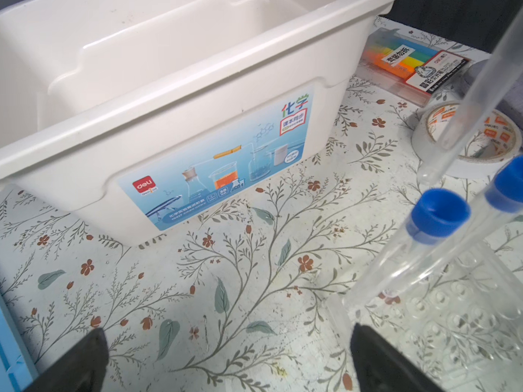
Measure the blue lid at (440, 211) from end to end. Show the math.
True size ≈ 1.8 cm
Opposite edges: (425, 233), (454, 193)
Apparent size = √((454 - 425)² + (233 - 193)²) = 49 px
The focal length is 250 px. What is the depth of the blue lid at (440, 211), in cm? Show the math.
Distance from the camera = focal length · true size / apparent size = 250 · 1.8 / 49 = 9.2 cm
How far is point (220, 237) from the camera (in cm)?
28.1
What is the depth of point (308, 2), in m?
0.263
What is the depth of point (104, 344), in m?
0.093
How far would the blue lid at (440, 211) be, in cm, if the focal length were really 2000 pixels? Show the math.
Distance from the camera = focal length · true size / apparent size = 2000 · 1.8 / 49 = 73.5 cm
